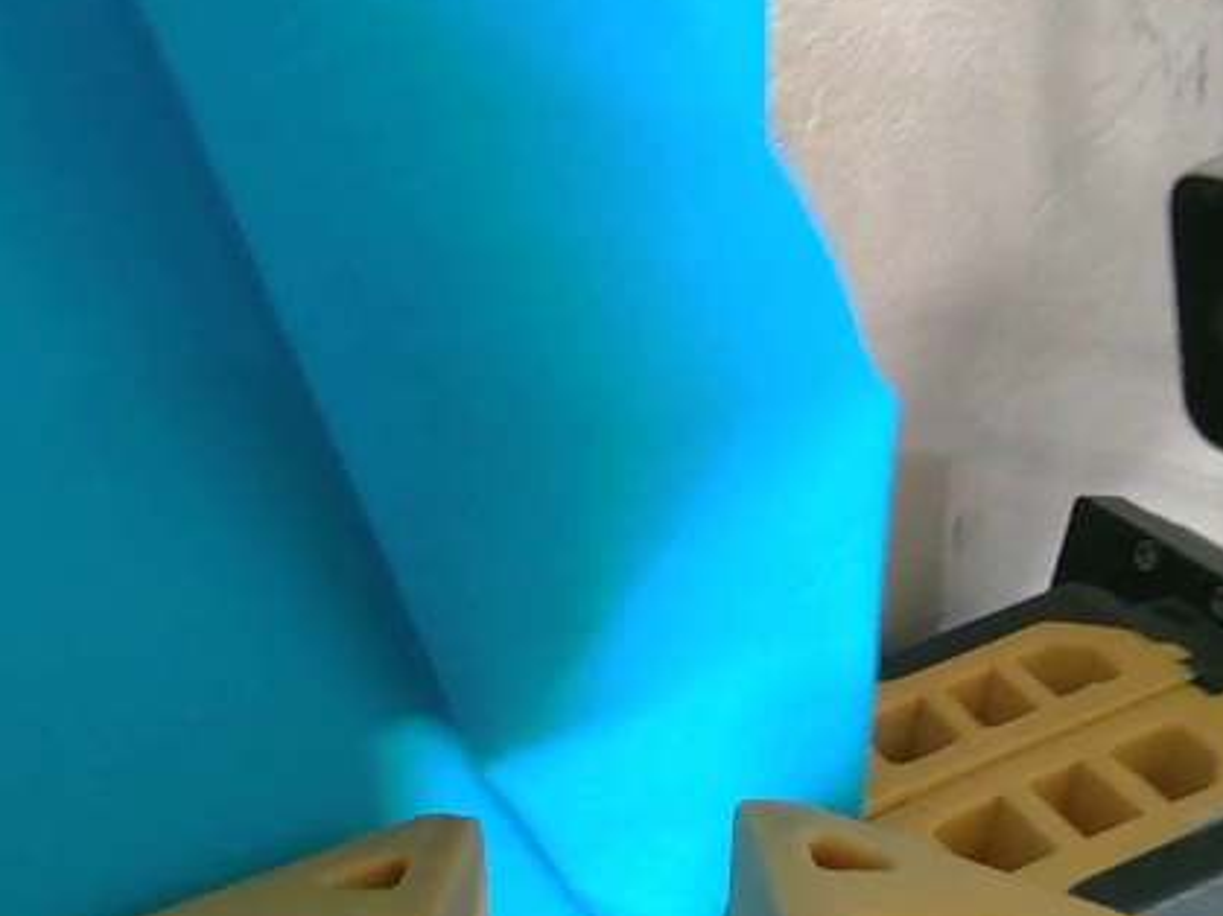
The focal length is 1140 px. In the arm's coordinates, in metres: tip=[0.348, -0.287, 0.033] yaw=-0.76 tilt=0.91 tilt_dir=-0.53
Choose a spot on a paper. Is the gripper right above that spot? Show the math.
Paper: pixel (252, 331)
Where the gripper would land: (526, 817)
Gap right in the image ≈ -0.021 m
Gap up in the image ≈ 0.045 m
Image right, in the arm's axes = (cos(yaw), sin(yaw)) = (cos(-0.76), sin(-0.76)) = (0.725, -0.689)
Image up, in the arm's axes = (-sin(yaw), cos(yaw)) = (0.689, 0.725)
Move = gap right × image right + gap up × image up = -0.021 × (0.725, -0.689) + 0.045 × (0.689, 0.725) = (0.016, 0.047) m
Target = tip + move = (0.348, -0.287) + (0.016, 0.047) = (0.364, -0.240) m
Distance to move = √(0.016² + 0.047²) = 0.050 m
Lined up (within 0.02 m)? 0.050 ≥ 0.02, so no
